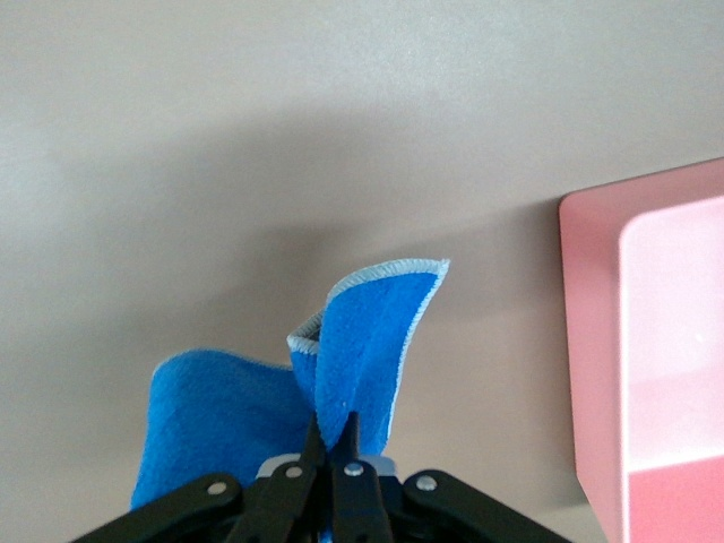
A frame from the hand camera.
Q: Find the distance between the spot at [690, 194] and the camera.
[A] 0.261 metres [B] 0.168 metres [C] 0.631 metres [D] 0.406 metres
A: A
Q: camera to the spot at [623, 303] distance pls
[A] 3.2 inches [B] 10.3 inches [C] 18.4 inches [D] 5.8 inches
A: B
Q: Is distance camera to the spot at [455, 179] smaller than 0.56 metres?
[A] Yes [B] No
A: A
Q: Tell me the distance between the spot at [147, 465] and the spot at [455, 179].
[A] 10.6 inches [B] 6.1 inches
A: A
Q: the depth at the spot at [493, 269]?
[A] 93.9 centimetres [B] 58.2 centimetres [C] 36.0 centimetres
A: C
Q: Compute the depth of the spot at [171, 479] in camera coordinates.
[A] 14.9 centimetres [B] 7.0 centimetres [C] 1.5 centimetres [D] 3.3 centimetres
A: A
